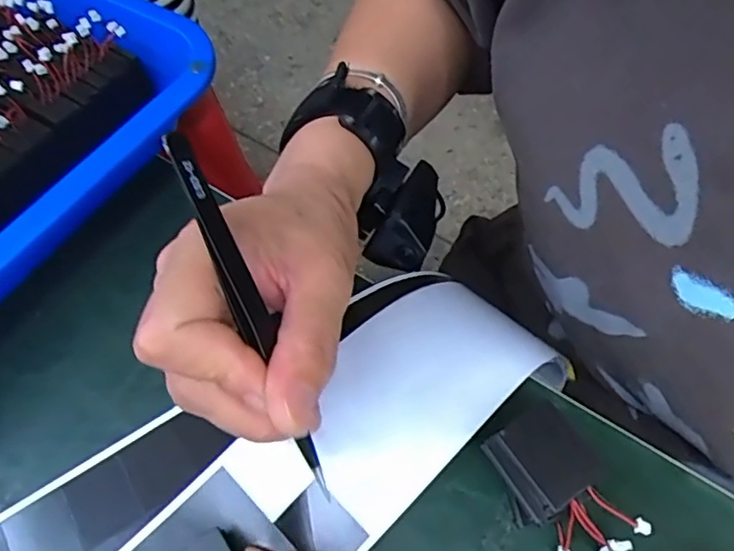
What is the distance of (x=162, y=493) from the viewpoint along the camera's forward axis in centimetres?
24.0

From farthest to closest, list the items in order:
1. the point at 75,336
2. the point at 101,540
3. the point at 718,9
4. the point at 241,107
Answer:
1. the point at 241,107
2. the point at 75,336
3. the point at 101,540
4. the point at 718,9

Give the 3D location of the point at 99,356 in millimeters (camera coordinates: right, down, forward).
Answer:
(-120, 36, 271)

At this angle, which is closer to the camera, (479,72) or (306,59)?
(479,72)

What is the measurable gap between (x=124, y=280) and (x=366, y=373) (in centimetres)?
12.8

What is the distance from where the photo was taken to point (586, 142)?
0.802ft

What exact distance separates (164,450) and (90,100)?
0.183 meters

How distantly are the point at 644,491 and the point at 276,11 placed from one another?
1.557m

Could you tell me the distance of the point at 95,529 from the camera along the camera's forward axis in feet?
0.768

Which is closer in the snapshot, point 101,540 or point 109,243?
point 101,540

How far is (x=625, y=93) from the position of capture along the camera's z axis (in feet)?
0.739

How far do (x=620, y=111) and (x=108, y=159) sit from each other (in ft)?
0.711

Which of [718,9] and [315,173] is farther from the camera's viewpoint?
[315,173]

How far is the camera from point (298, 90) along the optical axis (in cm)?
142.7

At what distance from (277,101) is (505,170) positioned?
1.769 feet

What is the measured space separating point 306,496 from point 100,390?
3.98 inches

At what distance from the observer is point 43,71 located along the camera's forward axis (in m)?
0.297

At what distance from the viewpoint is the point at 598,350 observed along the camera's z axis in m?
0.298

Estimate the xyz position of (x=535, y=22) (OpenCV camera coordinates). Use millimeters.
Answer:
(72, -107, 257)

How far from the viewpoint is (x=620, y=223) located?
9.66 inches

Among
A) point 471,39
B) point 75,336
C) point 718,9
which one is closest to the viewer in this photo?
point 718,9

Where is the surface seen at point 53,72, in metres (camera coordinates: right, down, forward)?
(-0.161, -0.104, 0.311)

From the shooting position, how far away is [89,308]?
285mm
